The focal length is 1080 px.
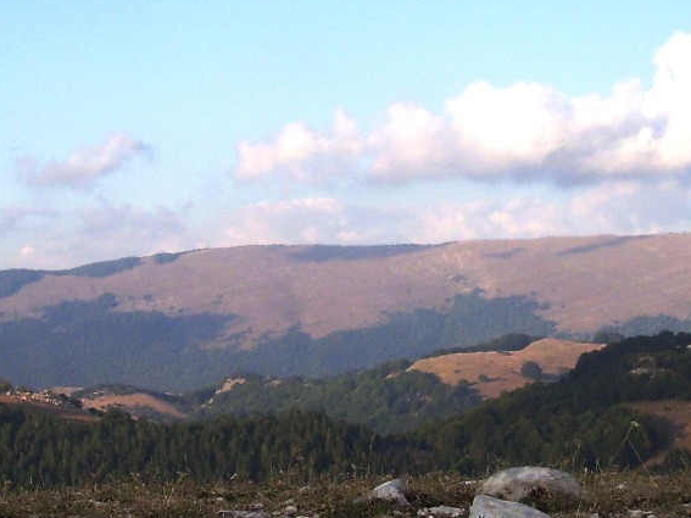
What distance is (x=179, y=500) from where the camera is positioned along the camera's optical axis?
13.1 m

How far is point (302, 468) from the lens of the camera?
1782 cm

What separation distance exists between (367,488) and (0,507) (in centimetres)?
463

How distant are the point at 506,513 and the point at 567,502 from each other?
1.32m

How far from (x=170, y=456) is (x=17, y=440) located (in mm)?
11100

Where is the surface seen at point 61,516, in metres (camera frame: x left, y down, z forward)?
(3.32, 3.00, 12.31)

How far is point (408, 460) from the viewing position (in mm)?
79566

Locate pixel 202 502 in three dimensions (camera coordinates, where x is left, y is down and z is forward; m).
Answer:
(1.74, 2.95, 12.95)

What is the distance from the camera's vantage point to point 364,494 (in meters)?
13.0

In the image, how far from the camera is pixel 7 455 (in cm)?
7063

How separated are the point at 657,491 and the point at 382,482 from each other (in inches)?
136

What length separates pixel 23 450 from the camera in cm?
7464

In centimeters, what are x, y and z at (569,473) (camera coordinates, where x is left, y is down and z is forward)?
(-291, 283, 1459)

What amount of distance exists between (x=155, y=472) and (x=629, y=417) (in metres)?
67.1

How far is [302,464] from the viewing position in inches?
792

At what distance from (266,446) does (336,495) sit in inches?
2579

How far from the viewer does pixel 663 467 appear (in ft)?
66.4

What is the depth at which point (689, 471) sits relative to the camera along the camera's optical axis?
15.5 meters
